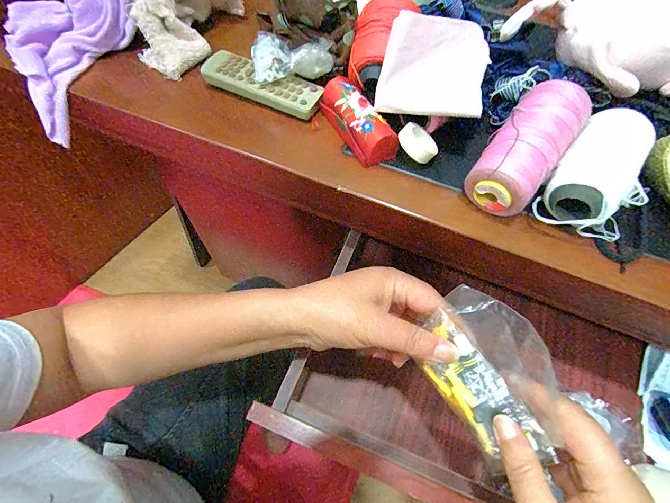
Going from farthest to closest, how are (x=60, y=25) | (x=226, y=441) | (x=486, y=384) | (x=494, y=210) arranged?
(x=226, y=441) > (x=60, y=25) > (x=494, y=210) > (x=486, y=384)

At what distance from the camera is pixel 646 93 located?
318 millimetres

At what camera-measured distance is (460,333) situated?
249 millimetres

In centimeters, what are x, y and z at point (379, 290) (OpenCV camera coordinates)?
(3.4, 3.0, 25.6)

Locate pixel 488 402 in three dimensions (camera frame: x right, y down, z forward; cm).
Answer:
(10.7, 10.4, 23.3)

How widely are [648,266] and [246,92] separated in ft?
1.225

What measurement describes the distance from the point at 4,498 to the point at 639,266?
0.450 meters

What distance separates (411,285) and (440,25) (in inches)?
8.14

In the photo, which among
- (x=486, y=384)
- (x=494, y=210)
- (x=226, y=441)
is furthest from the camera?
(x=226, y=441)

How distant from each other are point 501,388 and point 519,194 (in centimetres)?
13.8

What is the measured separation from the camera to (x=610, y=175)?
0.253 metres

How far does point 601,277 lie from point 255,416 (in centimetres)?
29.2

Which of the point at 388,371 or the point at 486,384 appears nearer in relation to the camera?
the point at 486,384

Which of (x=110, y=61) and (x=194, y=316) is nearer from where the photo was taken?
(x=194, y=316)

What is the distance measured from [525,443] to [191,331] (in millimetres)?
252

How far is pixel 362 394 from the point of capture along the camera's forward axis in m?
0.379

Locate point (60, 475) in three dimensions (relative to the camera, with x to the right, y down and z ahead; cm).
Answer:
(-18.6, 15.2, 22.8)

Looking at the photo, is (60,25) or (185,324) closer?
(185,324)

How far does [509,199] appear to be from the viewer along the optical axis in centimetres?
24.8

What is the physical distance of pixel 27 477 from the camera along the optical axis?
0.215 metres

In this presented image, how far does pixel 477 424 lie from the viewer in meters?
0.235

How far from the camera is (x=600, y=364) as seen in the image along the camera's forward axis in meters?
0.399

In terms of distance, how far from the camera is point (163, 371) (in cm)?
29.4
